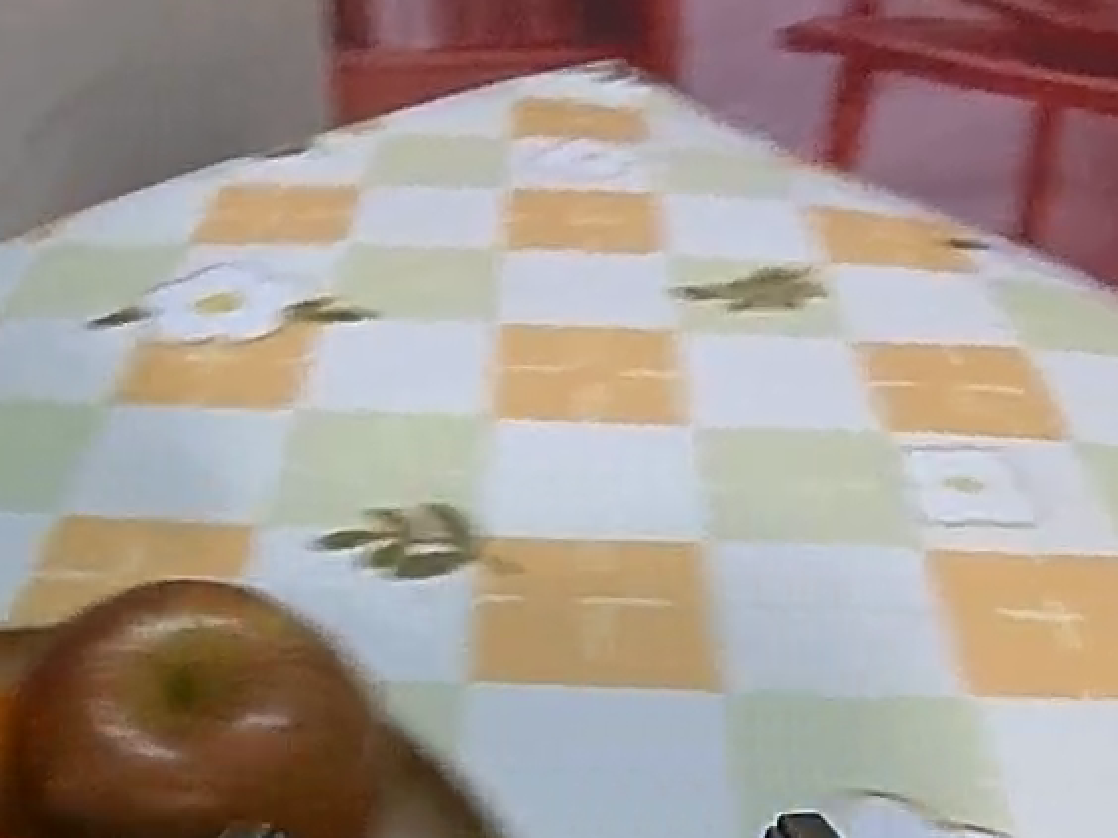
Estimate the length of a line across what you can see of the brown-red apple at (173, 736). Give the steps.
Physical size ≈ 6.1 cm
Opposite edges: (13, 742), (383, 730)
Apparent size = √((383 − 13)² + (742 − 730)²) = 370 px
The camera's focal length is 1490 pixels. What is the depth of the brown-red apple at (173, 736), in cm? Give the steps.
Distance from the camera = focal length × physical size ÷ apparent size = 1490 × 6.1 ÷ 370 = 24.6 cm
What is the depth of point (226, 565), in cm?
35.3
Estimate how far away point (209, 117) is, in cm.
120.6
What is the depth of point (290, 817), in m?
0.226
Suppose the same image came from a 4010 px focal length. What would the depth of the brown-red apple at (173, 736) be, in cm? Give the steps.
Distance from the camera = focal length × physical size ÷ apparent size = 4010 × 6.1 ÷ 370 = 66.1 cm
